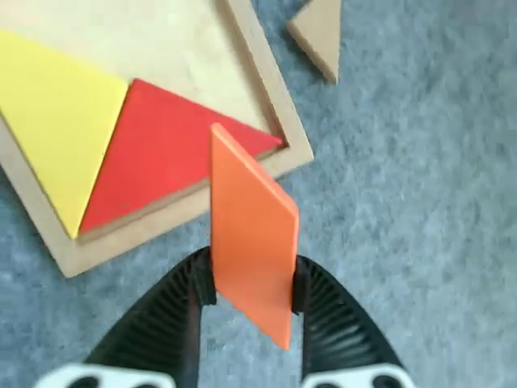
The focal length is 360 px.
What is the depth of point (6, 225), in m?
0.154
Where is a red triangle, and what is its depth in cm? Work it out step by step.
Position in the image: (157, 157)
Edges: (133, 81), (181, 188)
Span in pixels = sqrt((181 - 133)**2 + (188 - 81)**2) = 117 px
Physical span ~ 4.8 cm
Depth = focal length * physical span / span in pixels = 360 * 4.8 / 117 = 14.8 cm
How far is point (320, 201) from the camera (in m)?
0.185
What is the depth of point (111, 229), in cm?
15.7
